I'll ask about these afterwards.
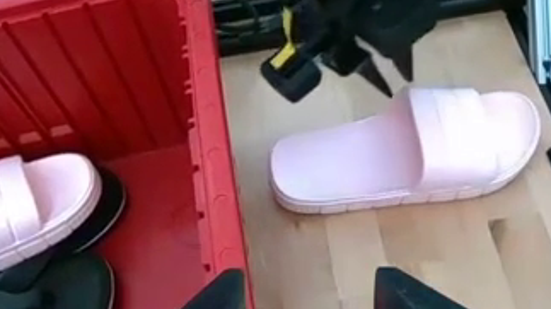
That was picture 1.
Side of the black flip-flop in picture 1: left.
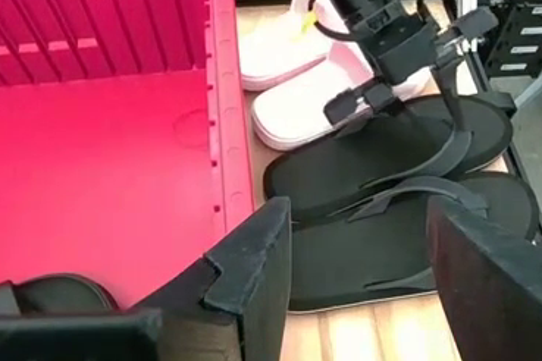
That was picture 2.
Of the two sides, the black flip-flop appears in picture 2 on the right.
